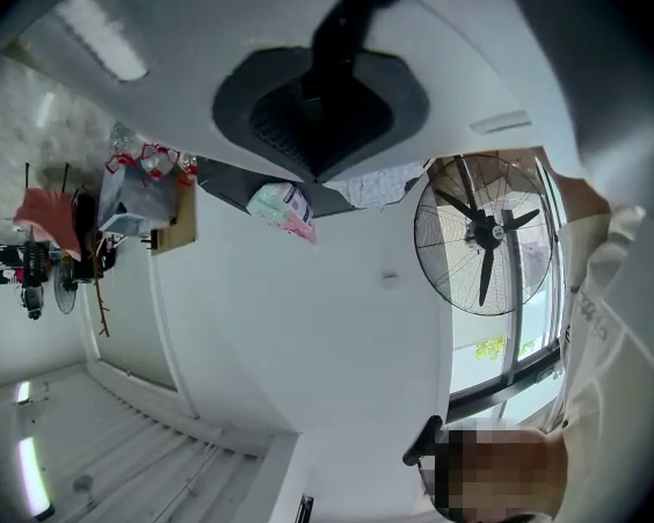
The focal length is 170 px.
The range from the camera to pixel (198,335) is 113.3 centimeters.
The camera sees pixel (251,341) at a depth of 108.1 centimeters.
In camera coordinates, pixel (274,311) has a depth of 107.1 centimeters.
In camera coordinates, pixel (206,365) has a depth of 112.1 centimeters.
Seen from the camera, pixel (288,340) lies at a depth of 105.5 centimeters.
